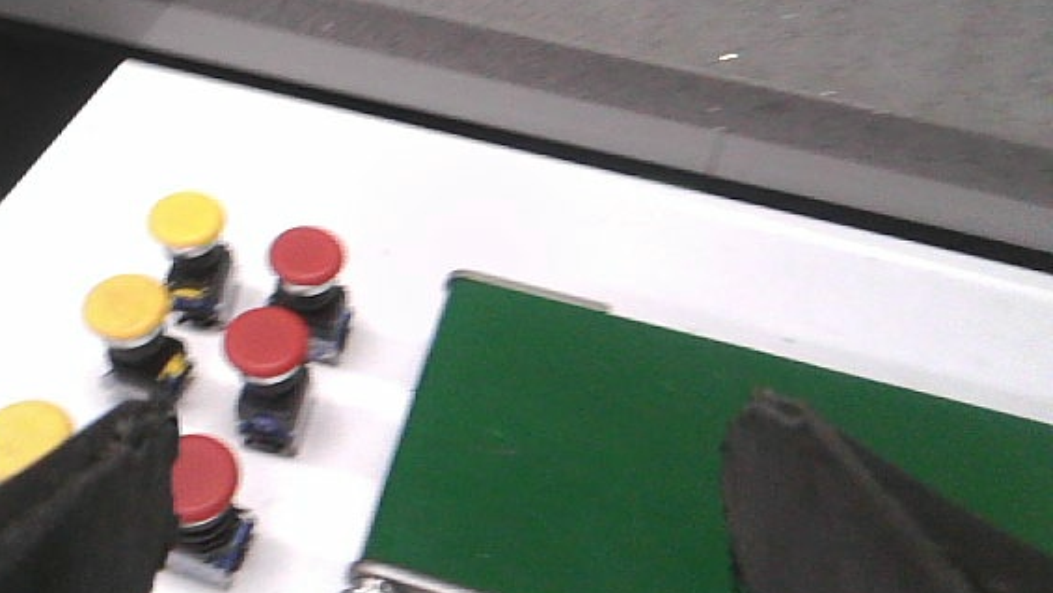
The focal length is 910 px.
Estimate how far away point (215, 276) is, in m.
0.480
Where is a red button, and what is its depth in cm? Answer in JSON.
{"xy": [205, 465], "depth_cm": 36.7}
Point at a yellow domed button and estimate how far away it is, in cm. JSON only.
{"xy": [23, 429], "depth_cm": 37.2}
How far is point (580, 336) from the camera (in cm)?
42.8
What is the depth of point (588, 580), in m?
0.353
